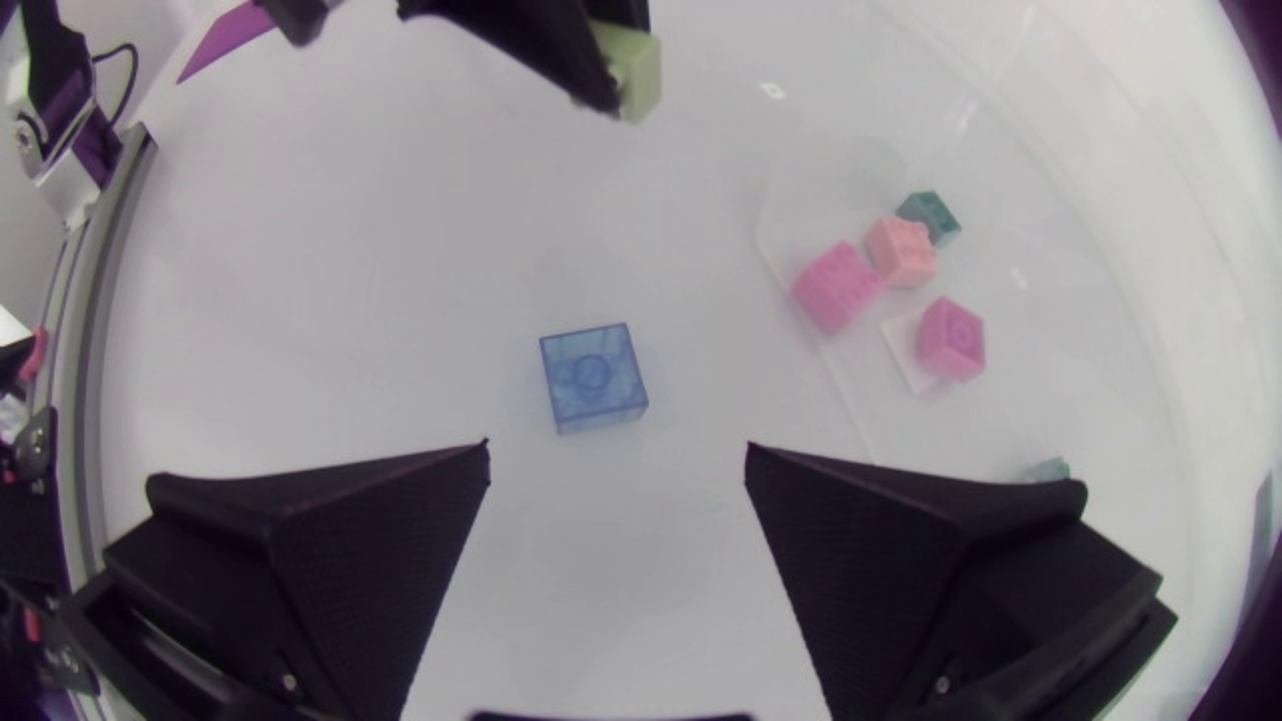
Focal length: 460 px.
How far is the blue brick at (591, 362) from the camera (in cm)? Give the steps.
Actual size ≈ 3.4 cm
Edges: (585, 328), (603, 425)
Size in pixels = √((603 - 585)² + (425 - 328)²) = 99 px
Depth = focal length × actual size / size in pixels = 460 × 3.4 / 99 = 15.8 cm
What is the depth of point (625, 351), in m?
0.159
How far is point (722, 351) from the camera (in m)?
0.187
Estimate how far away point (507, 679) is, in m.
0.123
